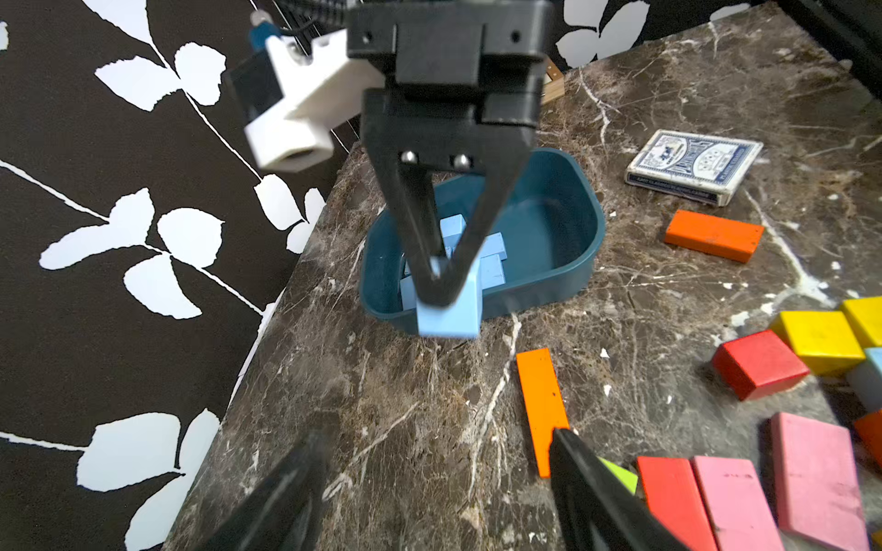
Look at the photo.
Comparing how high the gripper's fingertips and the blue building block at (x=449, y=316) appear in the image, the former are lower.
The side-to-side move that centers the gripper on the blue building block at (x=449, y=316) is 0.7 cm to the right.
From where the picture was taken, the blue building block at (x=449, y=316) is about 14.1 cm away.
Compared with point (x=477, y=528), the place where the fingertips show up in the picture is higher.
